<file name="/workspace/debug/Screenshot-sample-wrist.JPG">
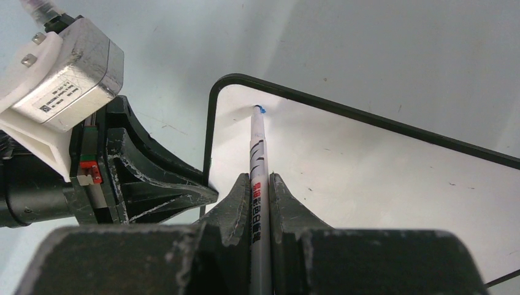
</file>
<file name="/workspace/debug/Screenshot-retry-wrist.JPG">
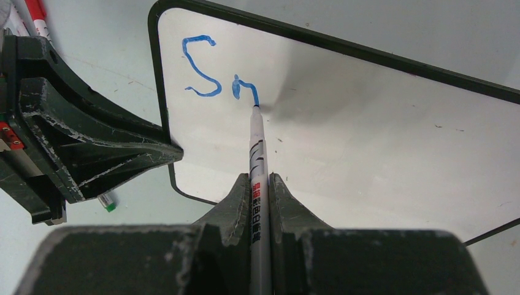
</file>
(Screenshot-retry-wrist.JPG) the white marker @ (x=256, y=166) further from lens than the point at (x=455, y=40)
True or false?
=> False
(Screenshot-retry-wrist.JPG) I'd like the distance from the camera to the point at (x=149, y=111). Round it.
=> 30cm
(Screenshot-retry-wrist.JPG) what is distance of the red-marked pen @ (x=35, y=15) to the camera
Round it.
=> 29cm
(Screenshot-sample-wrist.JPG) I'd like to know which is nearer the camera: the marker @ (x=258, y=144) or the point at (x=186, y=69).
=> The marker @ (x=258, y=144)
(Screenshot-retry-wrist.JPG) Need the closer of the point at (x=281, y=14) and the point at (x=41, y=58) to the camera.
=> The point at (x=41, y=58)
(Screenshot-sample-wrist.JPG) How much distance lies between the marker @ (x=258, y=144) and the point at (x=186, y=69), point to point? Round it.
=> 23cm
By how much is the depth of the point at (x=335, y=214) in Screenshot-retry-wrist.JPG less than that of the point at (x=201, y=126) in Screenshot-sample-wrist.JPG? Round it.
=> 8cm
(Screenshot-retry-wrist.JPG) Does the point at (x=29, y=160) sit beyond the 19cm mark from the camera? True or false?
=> False
